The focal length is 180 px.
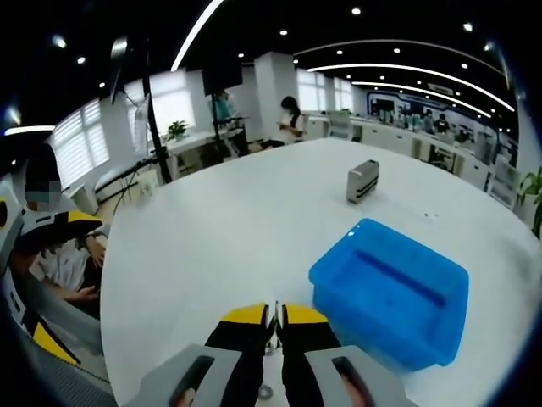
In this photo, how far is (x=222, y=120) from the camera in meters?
1.516

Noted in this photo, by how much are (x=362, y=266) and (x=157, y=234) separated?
0.366 m

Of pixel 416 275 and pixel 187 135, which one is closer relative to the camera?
pixel 416 275

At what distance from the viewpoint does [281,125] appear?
2.103 meters

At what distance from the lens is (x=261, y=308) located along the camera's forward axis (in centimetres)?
9.4

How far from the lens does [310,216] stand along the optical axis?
0.315 meters

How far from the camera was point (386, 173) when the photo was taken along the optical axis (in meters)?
0.472

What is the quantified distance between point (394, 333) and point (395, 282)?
3.90 inches

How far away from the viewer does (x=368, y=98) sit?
4.795 m

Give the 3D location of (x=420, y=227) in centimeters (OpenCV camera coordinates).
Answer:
(27.7, 1.8, 25.3)

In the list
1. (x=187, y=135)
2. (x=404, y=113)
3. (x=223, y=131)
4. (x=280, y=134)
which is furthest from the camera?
(x=404, y=113)

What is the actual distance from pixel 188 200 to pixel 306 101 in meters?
5.764

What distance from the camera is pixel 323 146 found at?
0.784 m

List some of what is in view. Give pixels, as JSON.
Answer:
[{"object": "tweezers", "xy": [273, 337]}]

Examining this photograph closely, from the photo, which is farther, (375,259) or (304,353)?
(375,259)

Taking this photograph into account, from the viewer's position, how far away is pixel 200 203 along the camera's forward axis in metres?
0.400

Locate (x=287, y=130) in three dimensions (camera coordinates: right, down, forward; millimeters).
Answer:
(186, -1125, 2097)

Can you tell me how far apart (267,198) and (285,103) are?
206.7 cm
